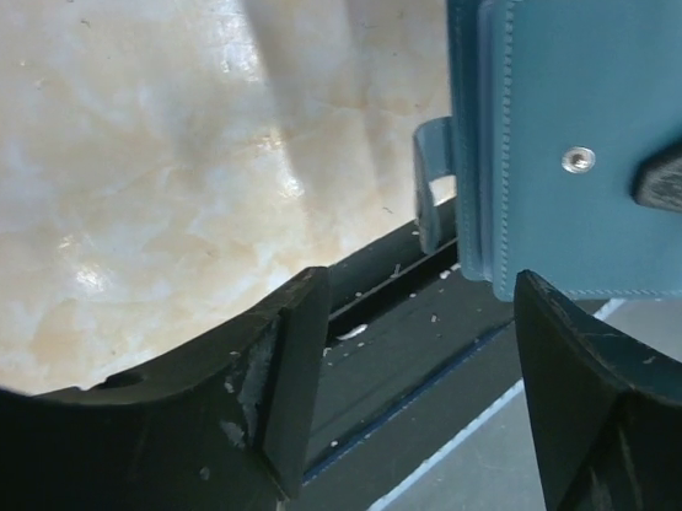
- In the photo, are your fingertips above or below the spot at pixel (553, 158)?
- below
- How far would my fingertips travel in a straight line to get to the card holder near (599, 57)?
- 78 millimeters
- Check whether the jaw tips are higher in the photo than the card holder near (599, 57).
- no
